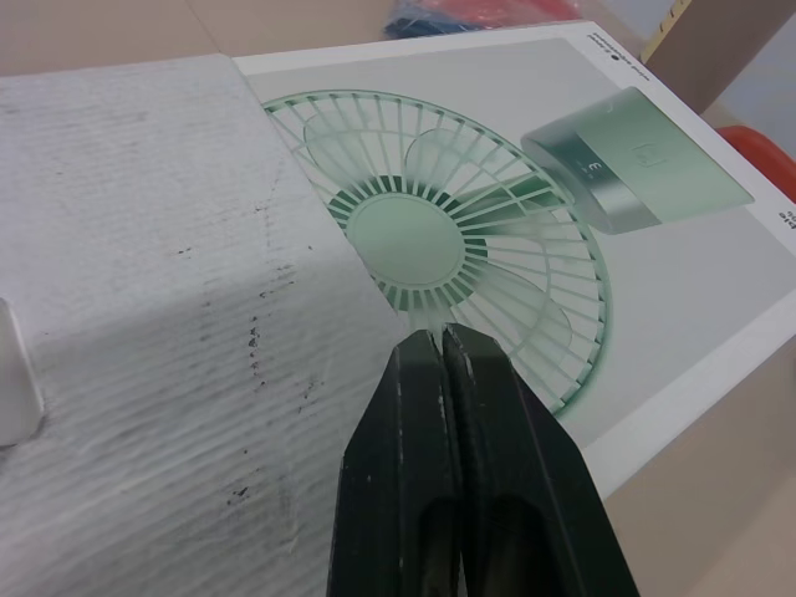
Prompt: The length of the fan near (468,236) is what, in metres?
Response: Roughly 0.107 m

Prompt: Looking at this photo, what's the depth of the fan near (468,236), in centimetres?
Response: Roughly 12.5 cm

